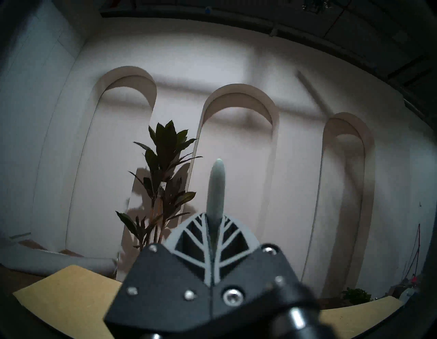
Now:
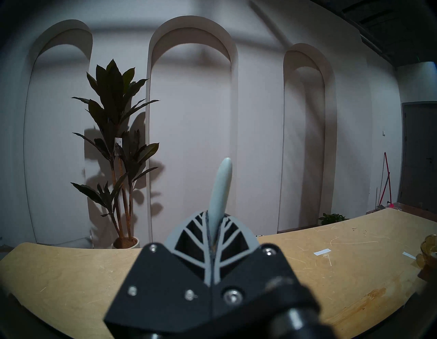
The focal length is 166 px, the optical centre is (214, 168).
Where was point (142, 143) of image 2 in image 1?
[182, 189]
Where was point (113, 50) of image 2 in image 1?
[173, 106]
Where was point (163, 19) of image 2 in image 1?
[218, 86]
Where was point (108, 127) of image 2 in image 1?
[157, 172]
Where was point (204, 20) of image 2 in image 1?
[253, 88]
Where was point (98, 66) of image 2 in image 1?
[158, 124]
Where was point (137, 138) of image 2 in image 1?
[179, 184]
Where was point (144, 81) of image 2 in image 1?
[194, 140]
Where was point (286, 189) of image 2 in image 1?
[313, 256]
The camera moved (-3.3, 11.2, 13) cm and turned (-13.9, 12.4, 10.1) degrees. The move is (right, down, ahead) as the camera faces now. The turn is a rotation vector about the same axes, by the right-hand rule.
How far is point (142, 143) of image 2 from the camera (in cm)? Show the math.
Same point in image 1: (182, 189)
Lens distortion: small
With the camera's turn undone = (182, 189) rotated by (13.9, -12.4, -10.1) degrees = (144, 158)
Shift in y = 158 - 143 = 15 px
Pixels from centre = 158 - 168 = -10 px
Depth = (focal length * move down - pixels from centre * move ahead) / shift = (166 * 11.2 - (-10) * 13) / 15 = (1859.2 - (-130)) / 15 = 1989.2 / 15 = 132.6 cm
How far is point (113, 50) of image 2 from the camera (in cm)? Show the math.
Same point in image 1: (173, 106)
Lens distortion: too large to triangulate
Depth: about 118.7 cm
